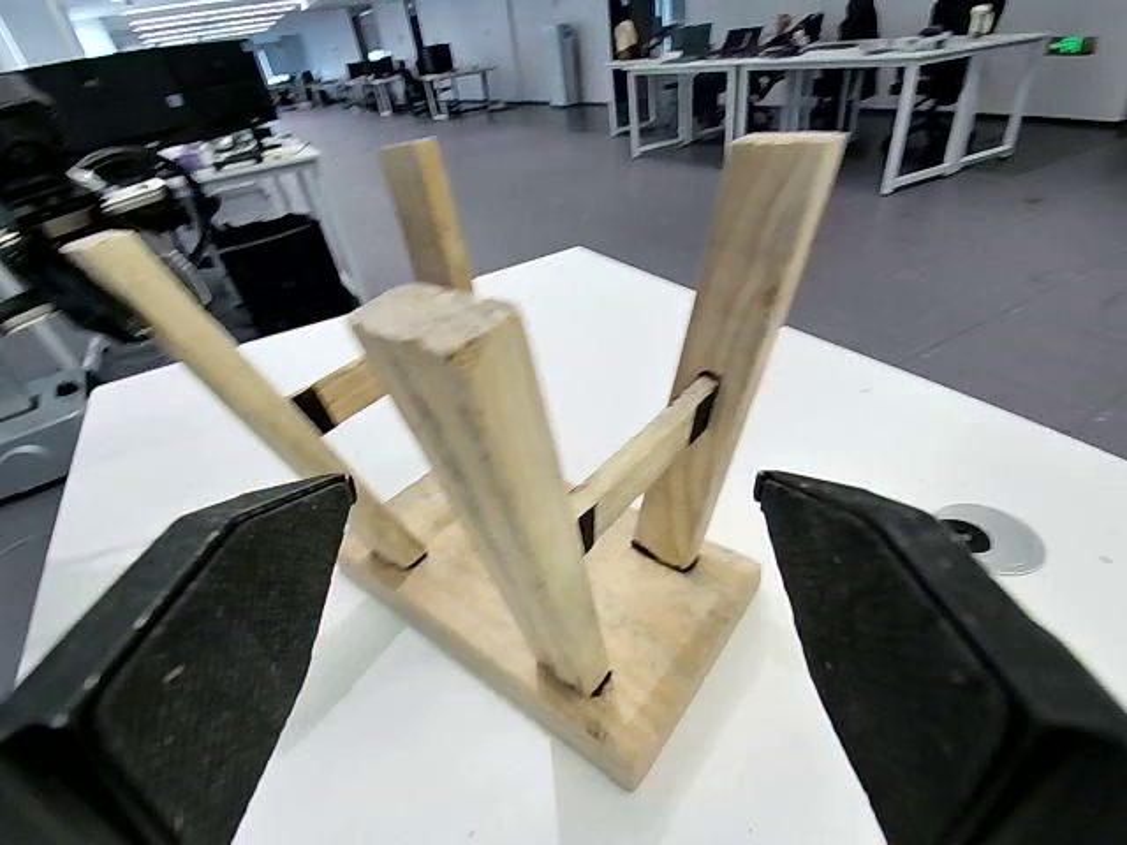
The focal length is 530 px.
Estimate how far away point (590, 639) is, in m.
0.214
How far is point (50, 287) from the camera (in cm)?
23.1
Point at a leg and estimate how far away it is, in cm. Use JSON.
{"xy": [777, 185], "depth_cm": 16.3}
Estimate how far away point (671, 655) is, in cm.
25.8
